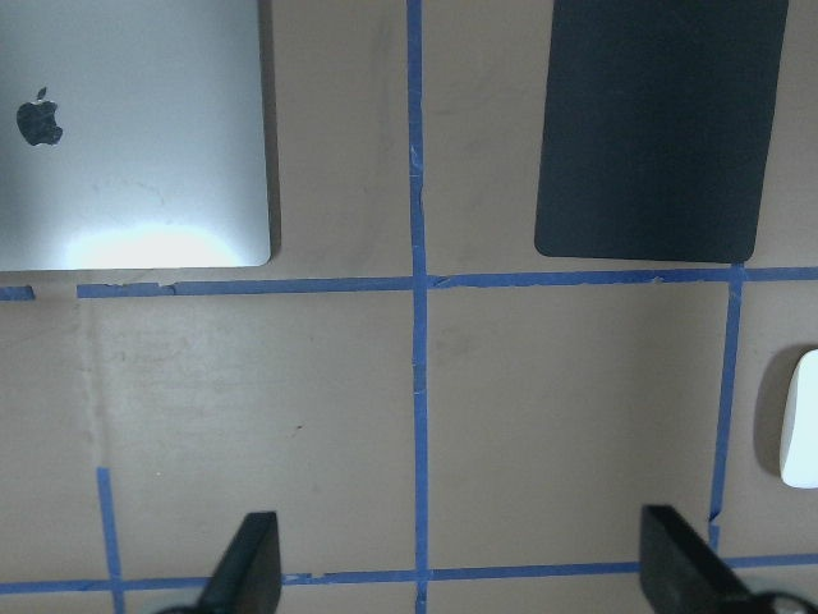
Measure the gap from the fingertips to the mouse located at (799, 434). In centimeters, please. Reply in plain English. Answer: The mouse located at (799, 434) is 42.5 centimetres away.
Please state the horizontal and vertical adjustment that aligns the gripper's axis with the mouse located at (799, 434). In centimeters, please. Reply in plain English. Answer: It's 29.2 centimetres to the right and 7.6 centimetres down.
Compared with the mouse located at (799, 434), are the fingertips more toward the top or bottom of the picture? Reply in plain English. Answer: The fingertips are closer to the bottom edge than the mouse located at (799, 434).
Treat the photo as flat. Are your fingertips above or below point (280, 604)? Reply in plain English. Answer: In the photo, the fingertips are above point (280, 604).
